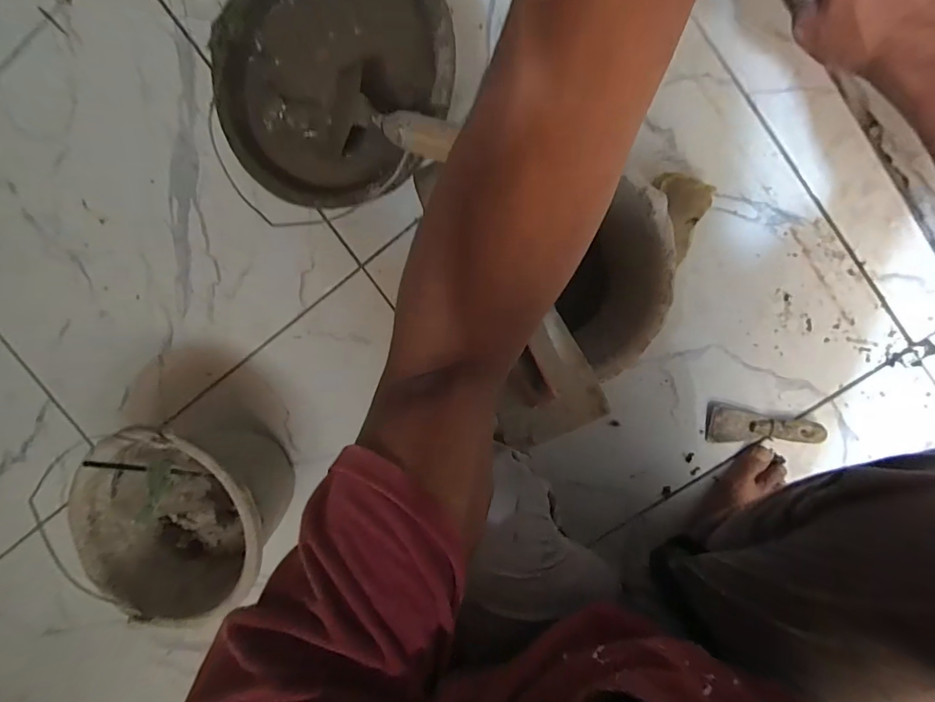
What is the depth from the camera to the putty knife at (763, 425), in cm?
57.8
